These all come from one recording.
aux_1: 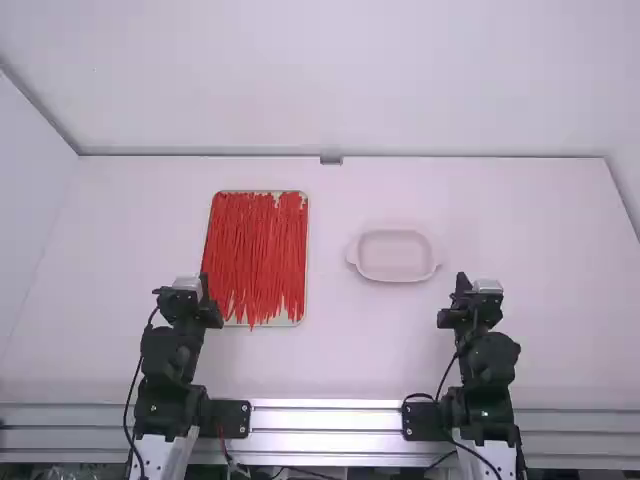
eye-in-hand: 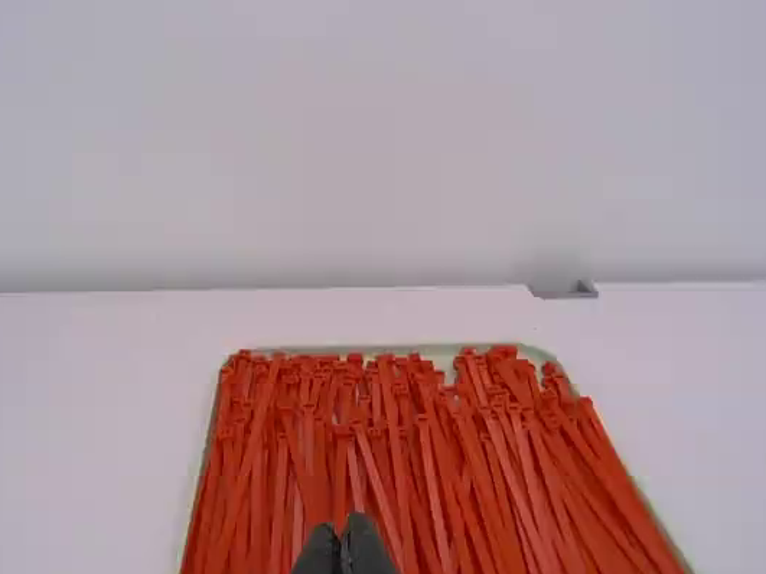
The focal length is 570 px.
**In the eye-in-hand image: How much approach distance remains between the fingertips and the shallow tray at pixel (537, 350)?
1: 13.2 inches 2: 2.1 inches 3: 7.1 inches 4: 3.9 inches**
1

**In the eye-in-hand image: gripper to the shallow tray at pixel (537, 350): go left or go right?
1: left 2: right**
2

